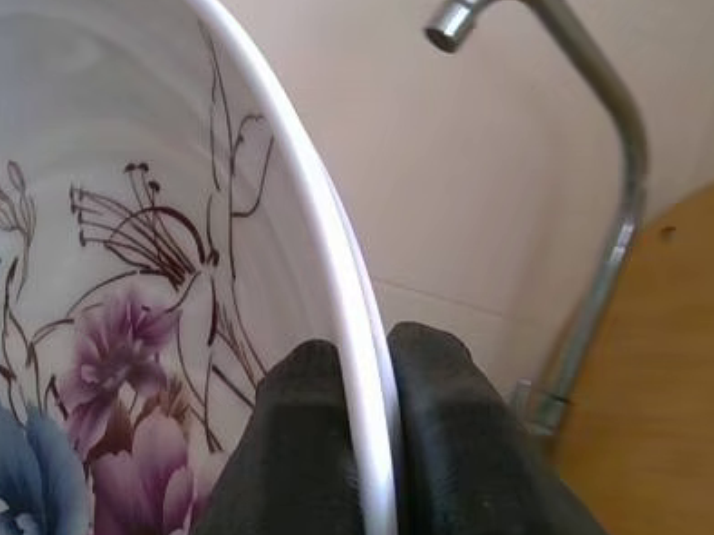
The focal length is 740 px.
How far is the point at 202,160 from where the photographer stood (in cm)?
12.2

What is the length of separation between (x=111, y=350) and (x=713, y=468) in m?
0.408

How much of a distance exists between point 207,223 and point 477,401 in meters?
0.068

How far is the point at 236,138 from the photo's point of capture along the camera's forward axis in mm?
110

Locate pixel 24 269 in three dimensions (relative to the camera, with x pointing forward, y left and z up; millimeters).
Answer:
(156, 73, 0)

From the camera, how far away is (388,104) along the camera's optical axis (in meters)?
0.562

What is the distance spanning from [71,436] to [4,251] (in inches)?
1.97

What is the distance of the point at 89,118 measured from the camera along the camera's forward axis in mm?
144

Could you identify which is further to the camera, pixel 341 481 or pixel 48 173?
pixel 48 173

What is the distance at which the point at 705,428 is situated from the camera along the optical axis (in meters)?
0.457

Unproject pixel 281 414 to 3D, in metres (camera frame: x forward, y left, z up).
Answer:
(0.070, 0.007, -0.014)

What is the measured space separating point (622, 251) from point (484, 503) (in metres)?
0.489

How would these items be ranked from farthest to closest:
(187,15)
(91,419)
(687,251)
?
(687,251) → (91,419) → (187,15)

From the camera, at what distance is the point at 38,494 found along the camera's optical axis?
137 mm

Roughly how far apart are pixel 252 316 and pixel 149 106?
0.045 meters

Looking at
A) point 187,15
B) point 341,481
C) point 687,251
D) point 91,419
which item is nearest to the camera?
point 341,481

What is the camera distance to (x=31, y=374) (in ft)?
0.485

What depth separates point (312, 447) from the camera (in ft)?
0.215

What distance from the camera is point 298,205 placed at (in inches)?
3.30

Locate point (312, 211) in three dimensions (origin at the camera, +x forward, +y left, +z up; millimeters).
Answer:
(82, 5, 6)

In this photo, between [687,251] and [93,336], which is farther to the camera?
[687,251]

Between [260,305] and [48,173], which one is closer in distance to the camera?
[260,305]

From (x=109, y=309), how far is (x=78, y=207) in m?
0.024
